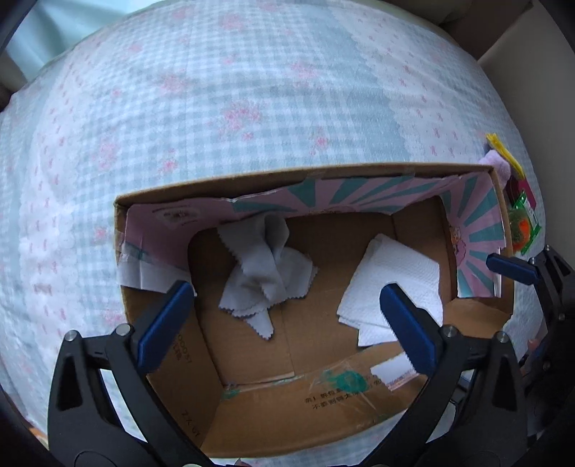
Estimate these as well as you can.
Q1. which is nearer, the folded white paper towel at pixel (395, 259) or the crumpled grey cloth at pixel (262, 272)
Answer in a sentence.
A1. Of the folded white paper towel at pixel (395, 259) and the crumpled grey cloth at pixel (262, 272), the one in front from the camera's view is the crumpled grey cloth.

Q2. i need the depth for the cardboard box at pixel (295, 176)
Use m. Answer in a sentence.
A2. Seen from the camera, the cardboard box at pixel (295, 176) lies at a depth of 0.113 meters.

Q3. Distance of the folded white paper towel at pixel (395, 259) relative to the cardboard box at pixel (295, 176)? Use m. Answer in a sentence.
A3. In the real scene, the cardboard box at pixel (295, 176) and the folded white paper towel at pixel (395, 259) are separated by 0.155 meters, point to point.

